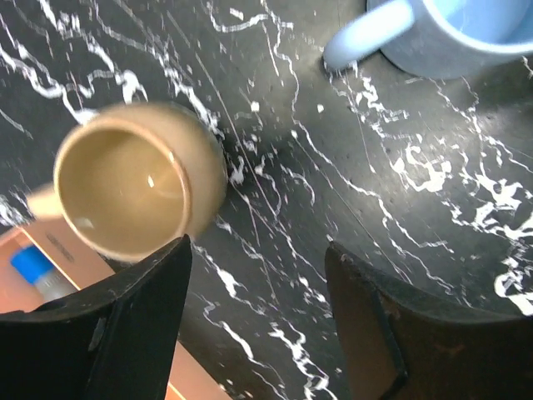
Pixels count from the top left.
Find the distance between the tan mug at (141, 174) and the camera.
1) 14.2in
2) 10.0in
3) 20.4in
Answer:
2) 10.0in
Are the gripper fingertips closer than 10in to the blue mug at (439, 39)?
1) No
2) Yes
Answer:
2) Yes
